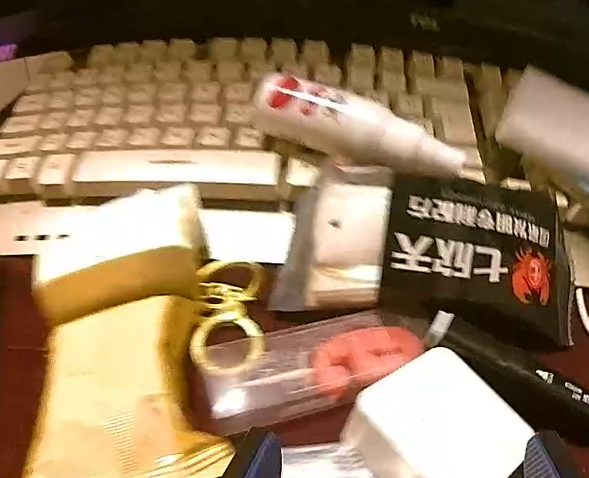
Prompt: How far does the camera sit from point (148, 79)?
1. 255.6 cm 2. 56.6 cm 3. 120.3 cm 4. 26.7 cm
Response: 4

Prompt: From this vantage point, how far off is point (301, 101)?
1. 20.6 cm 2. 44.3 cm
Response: 1

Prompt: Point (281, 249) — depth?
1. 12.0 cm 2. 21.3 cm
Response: 2

